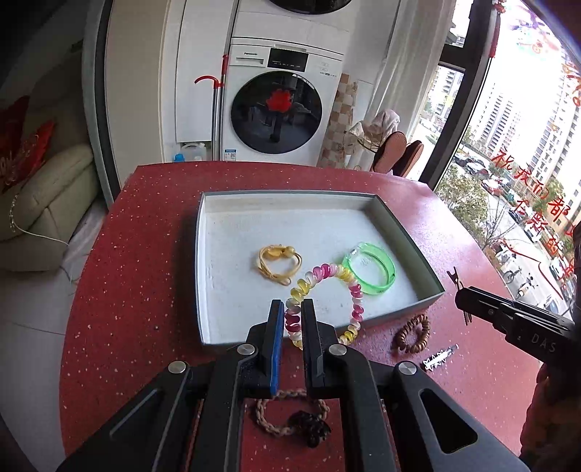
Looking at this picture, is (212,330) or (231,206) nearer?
(212,330)

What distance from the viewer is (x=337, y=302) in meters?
0.250

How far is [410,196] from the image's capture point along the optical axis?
48.8 centimetres

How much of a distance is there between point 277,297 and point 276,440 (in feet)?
0.493

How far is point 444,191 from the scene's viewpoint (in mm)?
3912

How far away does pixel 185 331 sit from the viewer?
196 millimetres

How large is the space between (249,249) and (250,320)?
97 millimetres

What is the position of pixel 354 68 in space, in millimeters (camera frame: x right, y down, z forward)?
(373, -1100, 1000)

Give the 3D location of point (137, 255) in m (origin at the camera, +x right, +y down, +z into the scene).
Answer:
(-0.205, 0.010, 0.243)

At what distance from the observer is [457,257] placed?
1.200 feet

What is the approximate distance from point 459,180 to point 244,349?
5.106m

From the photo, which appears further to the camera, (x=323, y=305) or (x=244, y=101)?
(x=244, y=101)

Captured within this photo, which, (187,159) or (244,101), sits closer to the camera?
(244,101)

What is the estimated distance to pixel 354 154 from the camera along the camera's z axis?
1.326 metres

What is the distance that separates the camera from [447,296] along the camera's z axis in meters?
0.291

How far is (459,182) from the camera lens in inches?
139.19

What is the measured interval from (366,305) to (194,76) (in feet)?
4.072

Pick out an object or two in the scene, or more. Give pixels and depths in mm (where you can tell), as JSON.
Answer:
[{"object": "tray", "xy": [434, 286], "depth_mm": 264}, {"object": "brown bead bracelet", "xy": [412, 333]}, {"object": "coil bracelet", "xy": [322, 301]}, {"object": "small silver clip", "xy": [441, 357], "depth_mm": 211}, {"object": "red table", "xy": [145, 254], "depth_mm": 247}, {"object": "yellow cord bracelet", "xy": [277, 263]}]
